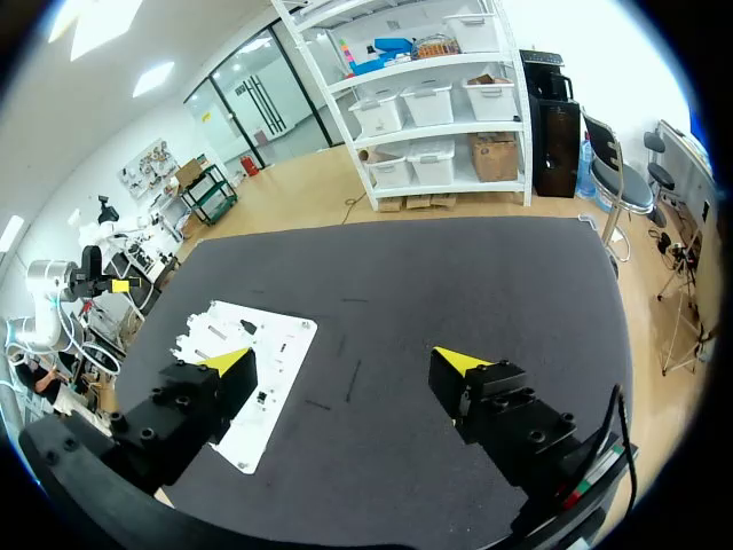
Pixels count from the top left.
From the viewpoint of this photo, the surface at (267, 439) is 9.7 inches away.
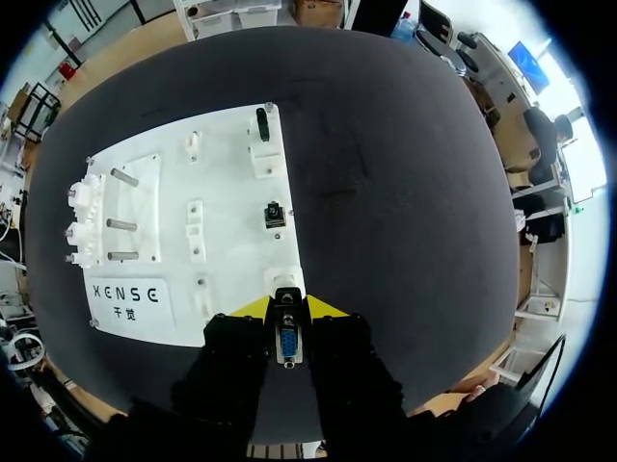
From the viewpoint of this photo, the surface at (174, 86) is 8.1 inches away.
